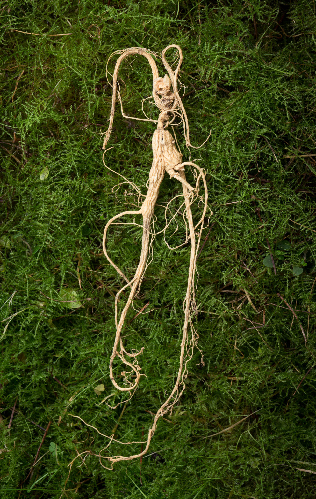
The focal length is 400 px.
Prompt: How far does the camera sit from the pale tan root located at (147, 209) (millimetres)?
Response: 309

Prompt: Roughly how far is the brown twig located at (40, 33) from the pale tan root located at (147, 209) in the actual scene (millimetres)?
Response: 169

Prompt: What's the depth to the spot at pixel (306, 305) (millimetres)?
Response: 320

